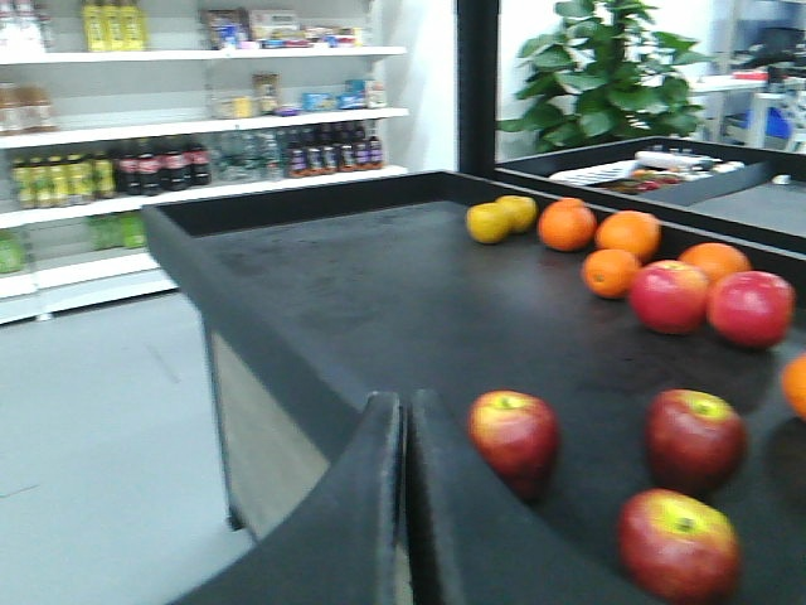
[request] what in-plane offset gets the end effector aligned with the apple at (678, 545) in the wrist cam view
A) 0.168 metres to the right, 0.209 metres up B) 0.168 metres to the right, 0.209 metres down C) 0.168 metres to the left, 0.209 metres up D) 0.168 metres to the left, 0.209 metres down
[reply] B) 0.168 metres to the right, 0.209 metres down
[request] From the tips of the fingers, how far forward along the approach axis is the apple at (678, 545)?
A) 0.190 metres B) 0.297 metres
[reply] A) 0.190 metres
